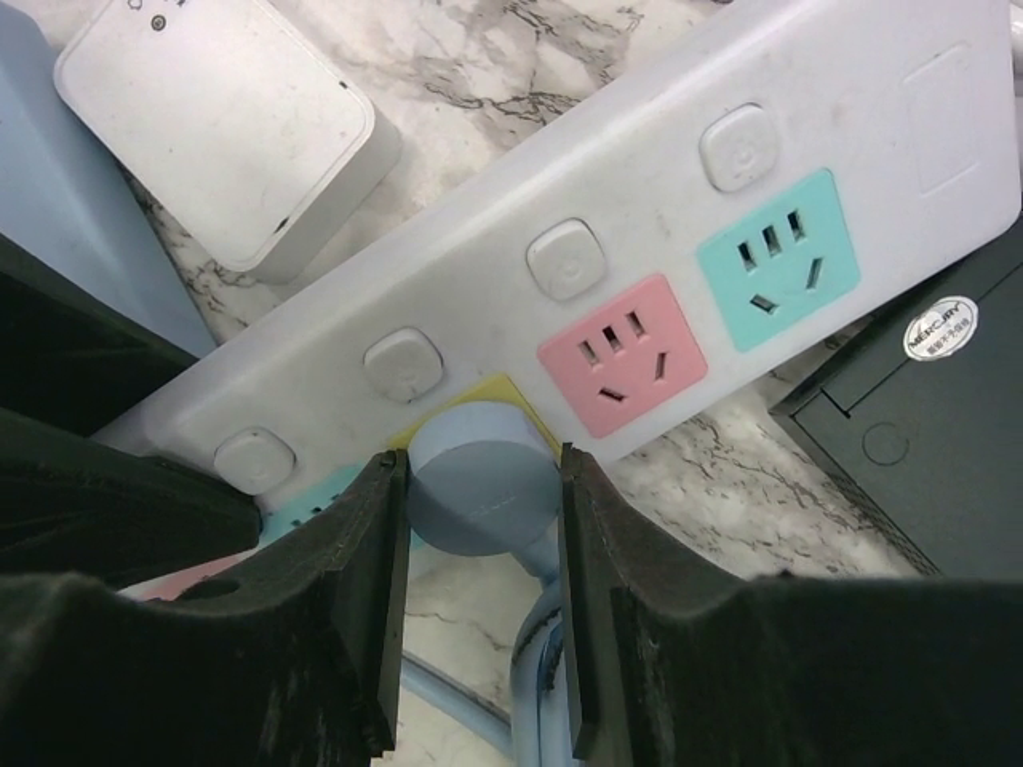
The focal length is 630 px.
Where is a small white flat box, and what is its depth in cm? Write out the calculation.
Pixel: (224, 112)
Edges: (150, 191), (301, 34)
Span in the image = sqrt((301 - 150)^2 + (191 - 34)^2) = 218 px
Physical span ≈ 6.9 cm
Distance from the camera = focal length * physical span / span in the image = 630 * 6.9 / 218 = 19.9 cm
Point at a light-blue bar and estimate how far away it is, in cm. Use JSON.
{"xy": [72, 208], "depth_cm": 19.6}
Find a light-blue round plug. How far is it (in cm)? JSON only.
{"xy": [480, 488], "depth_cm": 13.7}
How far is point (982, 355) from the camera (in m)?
0.153
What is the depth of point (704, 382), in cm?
15.3
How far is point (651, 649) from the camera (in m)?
0.052
